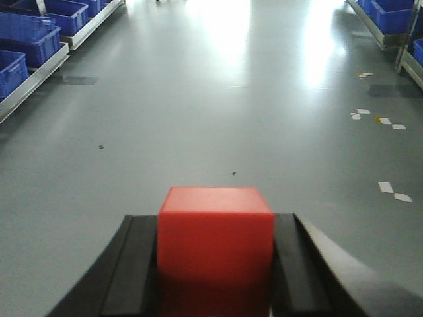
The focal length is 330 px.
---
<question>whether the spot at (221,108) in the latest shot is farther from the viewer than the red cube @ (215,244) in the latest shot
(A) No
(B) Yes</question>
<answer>B</answer>
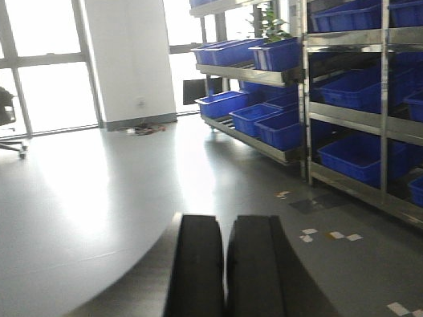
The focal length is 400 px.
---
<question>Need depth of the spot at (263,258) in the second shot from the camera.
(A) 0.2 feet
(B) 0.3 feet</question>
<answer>B</answer>
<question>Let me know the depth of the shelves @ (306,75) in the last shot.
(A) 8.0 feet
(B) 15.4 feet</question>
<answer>A</answer>
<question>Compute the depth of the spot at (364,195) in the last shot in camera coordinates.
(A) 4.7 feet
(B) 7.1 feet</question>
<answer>B</answer>
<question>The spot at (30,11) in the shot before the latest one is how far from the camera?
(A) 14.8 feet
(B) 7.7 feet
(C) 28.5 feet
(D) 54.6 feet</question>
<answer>B</answer>
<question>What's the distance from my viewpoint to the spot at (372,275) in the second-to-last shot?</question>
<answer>0.3 feet</answer>
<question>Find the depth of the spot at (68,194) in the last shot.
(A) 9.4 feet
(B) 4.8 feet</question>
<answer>A</answer>
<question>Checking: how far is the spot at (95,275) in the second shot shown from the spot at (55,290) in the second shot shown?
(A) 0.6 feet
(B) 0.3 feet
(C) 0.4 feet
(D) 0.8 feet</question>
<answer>A</answer>
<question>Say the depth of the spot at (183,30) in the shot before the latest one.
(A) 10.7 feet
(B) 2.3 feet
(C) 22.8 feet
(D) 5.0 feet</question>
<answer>A</answer>
